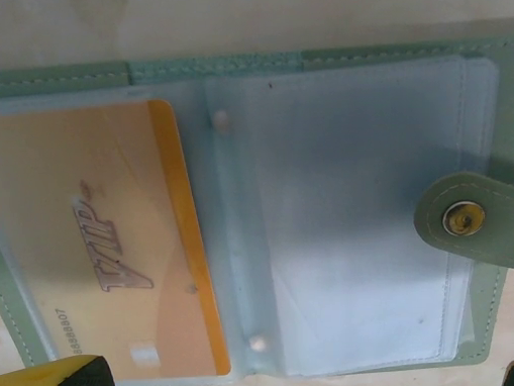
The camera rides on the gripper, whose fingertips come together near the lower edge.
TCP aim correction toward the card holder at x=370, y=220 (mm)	19 to the right and 24 up
